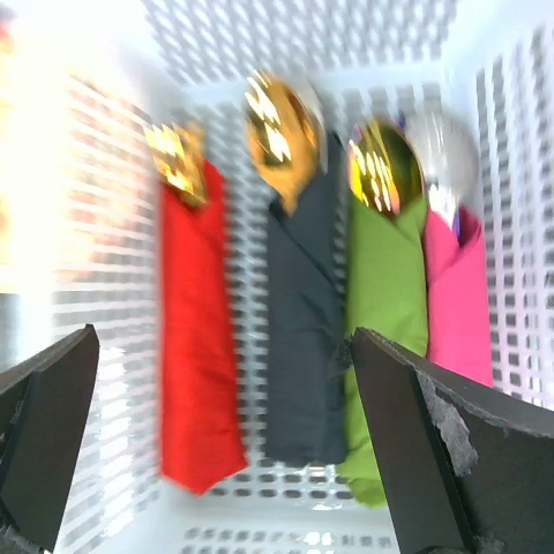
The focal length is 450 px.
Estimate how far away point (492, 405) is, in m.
0.084
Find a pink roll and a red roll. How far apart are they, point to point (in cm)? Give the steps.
Pink roll: at (458, 300), depth: about 24.8 cm
Red roll: at (196, 346), depth: about 27.2 cm
Offset in the image plane: about 14.9 cm
Depth offset = 27.2 - 24.8 = 2.4 cm
Distance = sqrt(offset in the image plane^2 + depth offset^2) = sqrt(14.9^2 + 2.4^2) = 15.1 cm
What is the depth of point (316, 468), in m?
0.277
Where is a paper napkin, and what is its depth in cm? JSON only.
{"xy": [306, 335], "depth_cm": 25.1}
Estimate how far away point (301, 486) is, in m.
0.276
